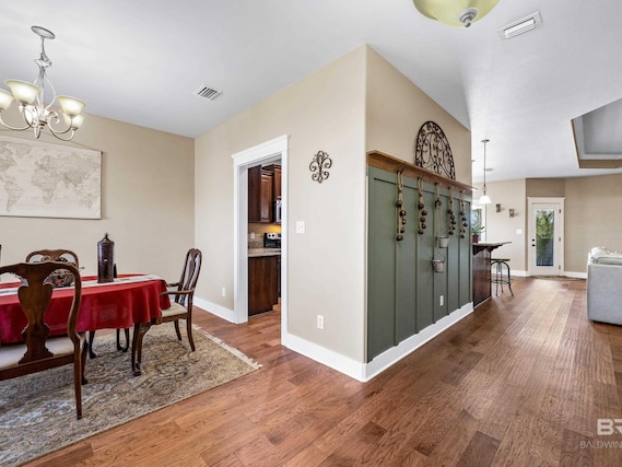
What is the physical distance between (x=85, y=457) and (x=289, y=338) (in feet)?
5.59

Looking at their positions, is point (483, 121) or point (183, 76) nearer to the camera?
point (183, 76)

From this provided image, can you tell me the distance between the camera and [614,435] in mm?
1609

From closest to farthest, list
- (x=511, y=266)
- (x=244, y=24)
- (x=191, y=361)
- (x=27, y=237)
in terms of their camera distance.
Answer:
(x=244, y=24)
(x=191, y=361)
(x=27, y=237)
(x=511, y=266)

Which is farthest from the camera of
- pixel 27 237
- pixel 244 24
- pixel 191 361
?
pixel 27 237

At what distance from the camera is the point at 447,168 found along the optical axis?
3.55 meters

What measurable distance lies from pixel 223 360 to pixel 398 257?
1.86 metres

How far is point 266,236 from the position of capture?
488cm

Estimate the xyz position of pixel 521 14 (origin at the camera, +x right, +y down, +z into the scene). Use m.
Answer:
(1.49, -1.54, 1.98)

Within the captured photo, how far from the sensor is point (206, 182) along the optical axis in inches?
176

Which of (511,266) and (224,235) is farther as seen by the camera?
(511,266)

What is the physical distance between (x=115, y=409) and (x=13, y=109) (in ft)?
11.8

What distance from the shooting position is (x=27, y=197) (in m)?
3.44

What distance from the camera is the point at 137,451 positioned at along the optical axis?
1595mm

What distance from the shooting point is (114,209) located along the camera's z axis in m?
4.01

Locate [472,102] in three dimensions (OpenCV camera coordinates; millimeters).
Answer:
(1908, -1543, 3318)

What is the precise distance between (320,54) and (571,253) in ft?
29.1

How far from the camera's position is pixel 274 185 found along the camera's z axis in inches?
187

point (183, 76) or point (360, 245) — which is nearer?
point (360, 245)

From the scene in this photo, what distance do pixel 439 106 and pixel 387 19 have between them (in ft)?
5.50

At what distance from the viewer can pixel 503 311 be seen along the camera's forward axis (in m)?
4.22

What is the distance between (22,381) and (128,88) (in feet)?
9.28

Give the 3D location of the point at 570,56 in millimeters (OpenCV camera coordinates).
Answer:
(2264, -1545, 2432)
